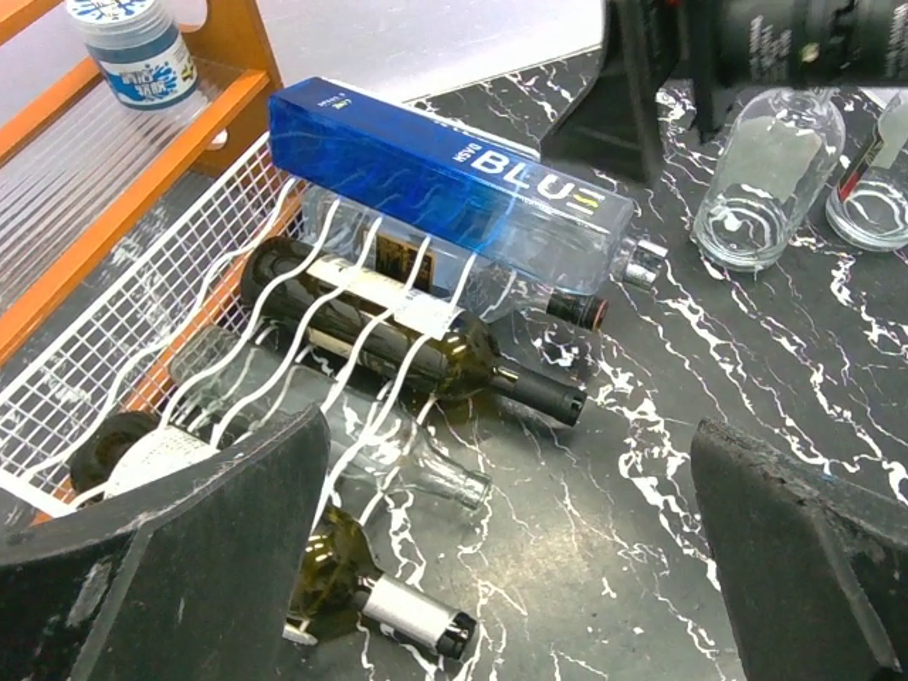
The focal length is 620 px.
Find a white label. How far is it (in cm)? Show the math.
Location: (423, 312)
Endpoints: (312, 265), (449, 324)
Apparent size = √((449 − 312)² + (324 − 265)²) = 149 px
Actual size ≈ 12.1 cm
Distance = focal length × actual size ÷ apparent size = 620 × 12.1 ÷ 149 = 50.3 cm
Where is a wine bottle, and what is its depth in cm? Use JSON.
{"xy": [399, 446], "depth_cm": 44.0}
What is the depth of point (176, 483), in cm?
9.5
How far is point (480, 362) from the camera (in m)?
0.476
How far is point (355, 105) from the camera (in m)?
0.457
